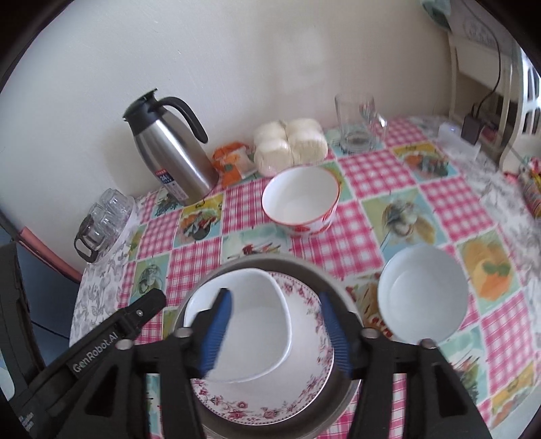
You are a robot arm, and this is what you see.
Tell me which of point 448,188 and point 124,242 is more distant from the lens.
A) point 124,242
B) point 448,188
A
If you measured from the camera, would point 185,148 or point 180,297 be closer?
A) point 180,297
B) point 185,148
A
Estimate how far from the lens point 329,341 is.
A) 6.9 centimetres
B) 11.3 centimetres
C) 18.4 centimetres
C
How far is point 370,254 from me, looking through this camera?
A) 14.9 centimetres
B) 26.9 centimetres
B
